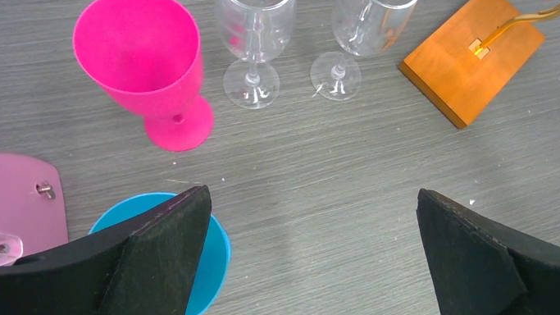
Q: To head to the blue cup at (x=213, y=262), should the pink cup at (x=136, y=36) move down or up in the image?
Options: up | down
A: down
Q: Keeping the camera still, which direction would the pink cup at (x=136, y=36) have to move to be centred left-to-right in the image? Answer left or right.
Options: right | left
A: right
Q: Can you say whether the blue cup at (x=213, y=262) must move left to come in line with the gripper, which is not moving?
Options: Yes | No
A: No
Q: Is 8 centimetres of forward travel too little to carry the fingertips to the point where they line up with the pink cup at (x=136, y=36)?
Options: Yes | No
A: Yes
